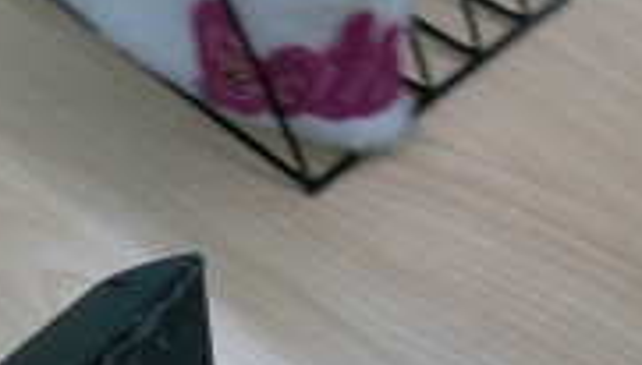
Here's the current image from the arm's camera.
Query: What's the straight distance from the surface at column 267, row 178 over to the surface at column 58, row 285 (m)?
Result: 0.074
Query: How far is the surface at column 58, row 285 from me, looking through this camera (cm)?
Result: 25.6
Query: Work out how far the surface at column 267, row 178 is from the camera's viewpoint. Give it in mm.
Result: 279
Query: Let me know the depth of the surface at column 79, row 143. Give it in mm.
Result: 295
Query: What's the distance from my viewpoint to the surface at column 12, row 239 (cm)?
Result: 26.9
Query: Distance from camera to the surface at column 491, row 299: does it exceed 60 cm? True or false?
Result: false
